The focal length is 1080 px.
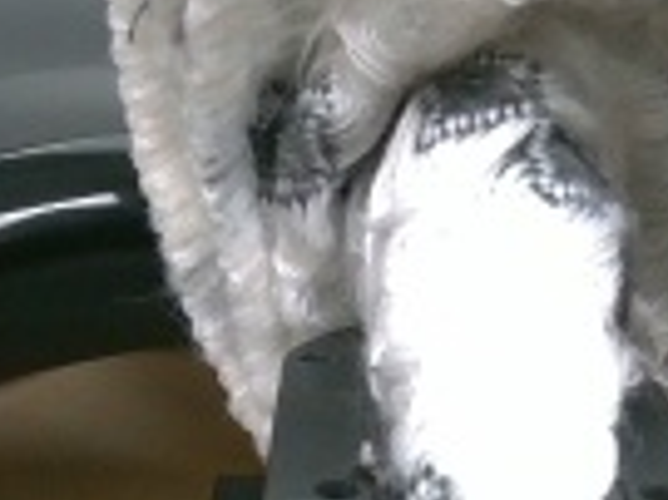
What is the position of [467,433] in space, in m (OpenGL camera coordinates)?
(0.010, -0.014, -0.080)

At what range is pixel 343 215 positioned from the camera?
9.8 cm

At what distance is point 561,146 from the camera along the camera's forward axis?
0.301 ft

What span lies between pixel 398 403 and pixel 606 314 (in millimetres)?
19

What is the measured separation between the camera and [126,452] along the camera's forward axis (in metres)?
0.244

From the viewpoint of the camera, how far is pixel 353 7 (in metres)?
0.093

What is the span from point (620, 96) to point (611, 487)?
0.113 feet

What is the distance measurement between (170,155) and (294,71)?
0.051ft

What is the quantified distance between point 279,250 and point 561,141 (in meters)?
0.028

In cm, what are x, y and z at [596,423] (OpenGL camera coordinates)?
(2.1, -1.4, -8.3)

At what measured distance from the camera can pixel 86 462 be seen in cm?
24.0

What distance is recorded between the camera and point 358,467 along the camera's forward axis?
81 millimetres

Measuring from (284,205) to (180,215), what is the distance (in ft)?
0.040

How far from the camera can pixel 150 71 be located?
10.0 centimetres

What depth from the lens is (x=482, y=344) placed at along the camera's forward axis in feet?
0.275

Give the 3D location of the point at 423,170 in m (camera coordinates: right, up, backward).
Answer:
(0.008, 0.006, -0.091)

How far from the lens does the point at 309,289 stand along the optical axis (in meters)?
0.101
